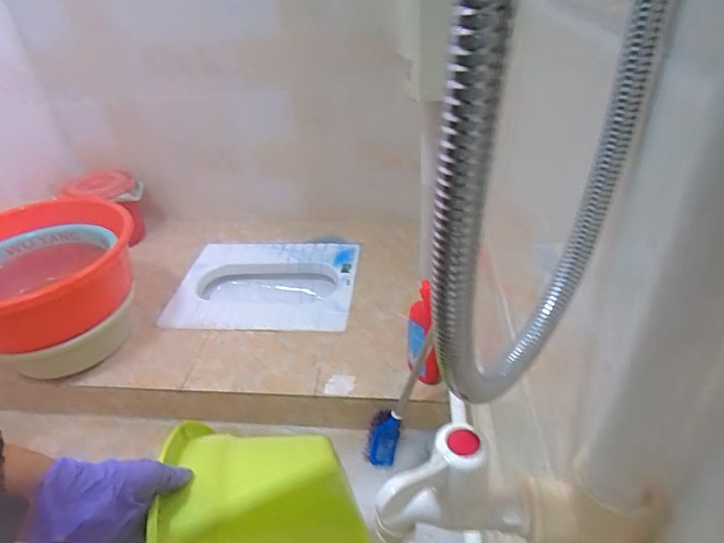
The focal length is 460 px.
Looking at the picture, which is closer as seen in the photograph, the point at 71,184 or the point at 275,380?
the point at 275,380

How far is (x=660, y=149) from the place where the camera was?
236 millimetres

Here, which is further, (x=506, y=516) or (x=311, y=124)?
(x=311, y=124)

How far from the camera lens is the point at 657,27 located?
206 mm

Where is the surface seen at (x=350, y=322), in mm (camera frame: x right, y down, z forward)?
(-30, 124, 1124)

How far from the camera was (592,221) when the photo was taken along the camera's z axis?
0.813 feet

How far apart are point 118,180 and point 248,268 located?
0.456 meters

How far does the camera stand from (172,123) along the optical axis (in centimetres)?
143.7

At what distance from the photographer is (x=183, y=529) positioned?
40.5cm

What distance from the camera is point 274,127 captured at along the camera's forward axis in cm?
143.4

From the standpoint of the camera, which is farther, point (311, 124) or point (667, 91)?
point (311, 124)

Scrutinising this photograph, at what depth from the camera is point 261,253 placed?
1.360 metres

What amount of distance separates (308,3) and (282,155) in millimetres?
483

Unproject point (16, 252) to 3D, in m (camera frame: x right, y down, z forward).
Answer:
(-0.776, -0.043, 1.018)

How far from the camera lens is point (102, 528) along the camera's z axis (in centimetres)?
34.7

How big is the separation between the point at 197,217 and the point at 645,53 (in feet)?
4.908

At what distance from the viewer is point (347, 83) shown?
118.0 centimetres

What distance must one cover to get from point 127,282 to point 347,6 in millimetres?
779

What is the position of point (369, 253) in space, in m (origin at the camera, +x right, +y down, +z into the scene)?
(0.019, -0.054, 1.375)

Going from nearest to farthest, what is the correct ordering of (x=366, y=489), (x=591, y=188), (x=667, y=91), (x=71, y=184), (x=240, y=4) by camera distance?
1. (x=667, y=91)
2. (x=591, y=188)
3. (x=366, y=489)
4. (x=240, y=4)
5. (x=71, y=184)

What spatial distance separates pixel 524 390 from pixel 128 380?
831 mm

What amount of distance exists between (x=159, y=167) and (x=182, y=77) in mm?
304

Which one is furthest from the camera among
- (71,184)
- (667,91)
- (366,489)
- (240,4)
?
(71,184)
